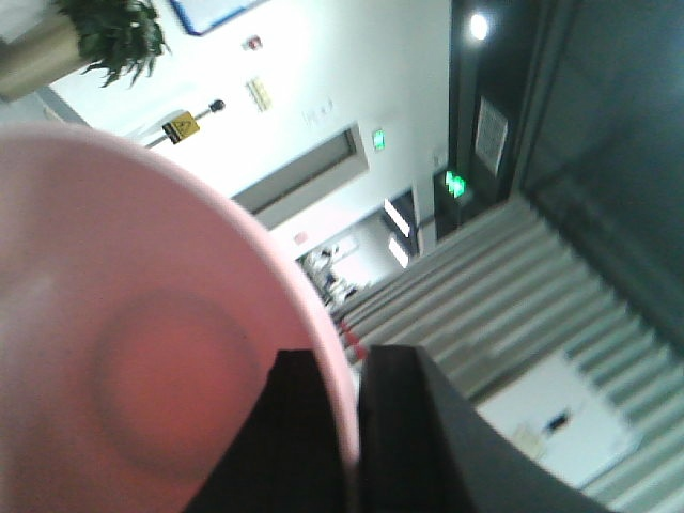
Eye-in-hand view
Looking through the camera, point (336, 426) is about 9.2 centimeters away.
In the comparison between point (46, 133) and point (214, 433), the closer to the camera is point (46, 133).
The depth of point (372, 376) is 10.5 centimeters.
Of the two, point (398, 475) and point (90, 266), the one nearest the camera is point (398, 475).
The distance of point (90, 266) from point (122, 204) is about 2.9 centimeters.
